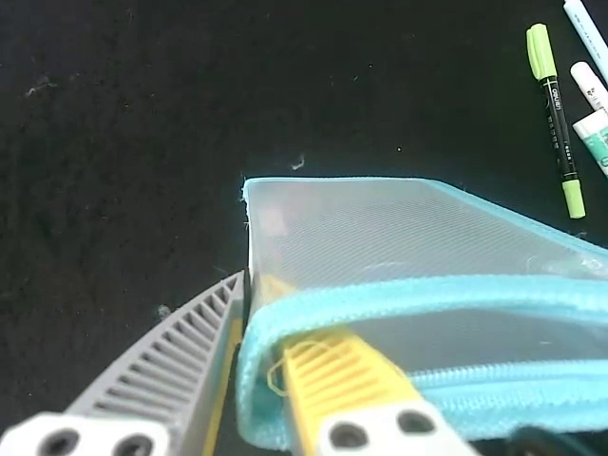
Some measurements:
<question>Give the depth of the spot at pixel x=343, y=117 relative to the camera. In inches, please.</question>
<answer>11.7</answer>
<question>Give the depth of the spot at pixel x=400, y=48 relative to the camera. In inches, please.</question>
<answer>12.0</answer>
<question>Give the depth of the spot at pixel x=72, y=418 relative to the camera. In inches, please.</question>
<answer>2.9</answer>
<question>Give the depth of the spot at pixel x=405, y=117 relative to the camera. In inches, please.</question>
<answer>11.7</answer>
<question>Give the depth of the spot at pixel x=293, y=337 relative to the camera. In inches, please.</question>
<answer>4.1</answer>
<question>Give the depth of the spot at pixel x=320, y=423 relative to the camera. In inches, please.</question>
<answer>3.0</answer>
